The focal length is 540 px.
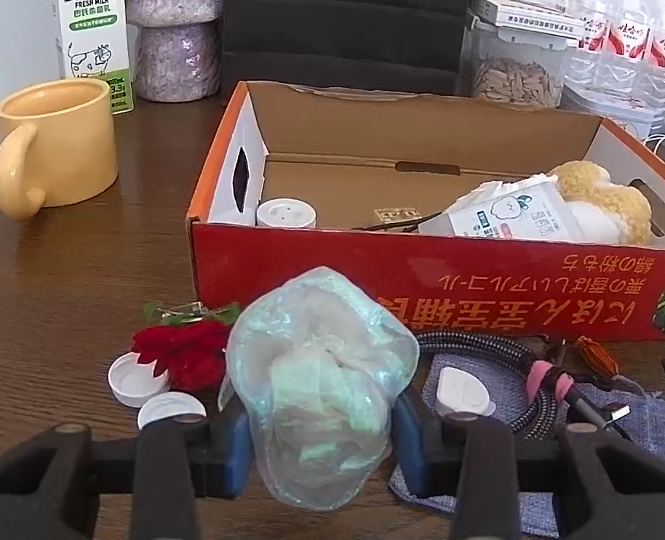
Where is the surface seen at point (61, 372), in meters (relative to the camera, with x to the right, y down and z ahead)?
(-0.137, 0.052, 0.248)

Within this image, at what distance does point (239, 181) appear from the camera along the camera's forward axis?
339 millimetres

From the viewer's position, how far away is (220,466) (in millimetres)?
96

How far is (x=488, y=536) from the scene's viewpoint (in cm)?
6.3

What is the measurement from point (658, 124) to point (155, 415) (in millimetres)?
703

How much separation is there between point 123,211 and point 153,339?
189 mm

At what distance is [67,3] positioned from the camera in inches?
17.73

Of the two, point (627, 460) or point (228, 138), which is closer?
point (627, 460)

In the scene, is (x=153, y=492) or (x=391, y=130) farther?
(x=391, y=130)

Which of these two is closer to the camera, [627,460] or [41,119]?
[627,460]

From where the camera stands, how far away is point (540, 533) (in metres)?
0.190

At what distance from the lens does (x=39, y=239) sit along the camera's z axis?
34.3 cm

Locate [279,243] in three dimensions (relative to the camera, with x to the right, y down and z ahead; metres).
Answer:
(-0.024, -0.012, 0.242)

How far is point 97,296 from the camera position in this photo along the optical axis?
11.75 inches

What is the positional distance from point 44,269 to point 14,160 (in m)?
0.076

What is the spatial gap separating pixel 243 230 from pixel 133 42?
1.531 feet

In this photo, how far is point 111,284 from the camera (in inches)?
12.18
